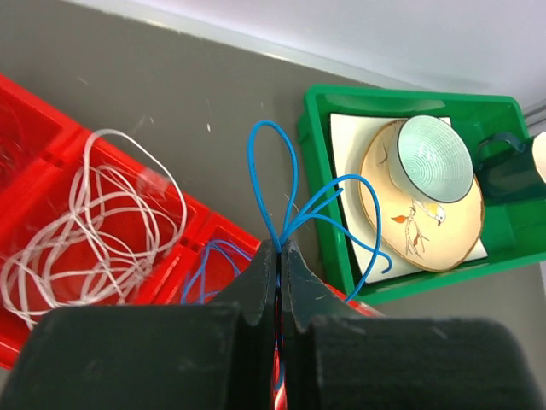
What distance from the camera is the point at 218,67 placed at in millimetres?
409

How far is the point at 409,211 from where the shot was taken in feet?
1.420

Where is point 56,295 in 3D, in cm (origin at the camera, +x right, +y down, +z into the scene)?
(-19.6, 7.9, 29.2)

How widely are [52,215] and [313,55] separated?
0.384m

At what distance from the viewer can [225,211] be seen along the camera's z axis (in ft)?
1.218

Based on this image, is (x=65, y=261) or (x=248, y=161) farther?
(x=248, y=161)

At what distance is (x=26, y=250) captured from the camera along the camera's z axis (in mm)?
262

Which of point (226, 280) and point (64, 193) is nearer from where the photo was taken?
point (64, 193)

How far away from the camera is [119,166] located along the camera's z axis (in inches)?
10.83

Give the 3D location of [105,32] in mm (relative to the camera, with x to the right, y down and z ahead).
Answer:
(-192, -193, 368)

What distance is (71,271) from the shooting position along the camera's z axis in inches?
11.82

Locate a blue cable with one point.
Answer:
[252,157]

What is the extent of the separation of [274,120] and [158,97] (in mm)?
139

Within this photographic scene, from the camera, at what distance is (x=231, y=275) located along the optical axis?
352mm

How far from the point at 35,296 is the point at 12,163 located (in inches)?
4.85

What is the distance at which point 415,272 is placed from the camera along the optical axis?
420 millimetres

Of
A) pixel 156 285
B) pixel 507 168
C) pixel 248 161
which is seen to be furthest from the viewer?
pixel 507 168

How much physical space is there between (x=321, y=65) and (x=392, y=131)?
5.58 inches
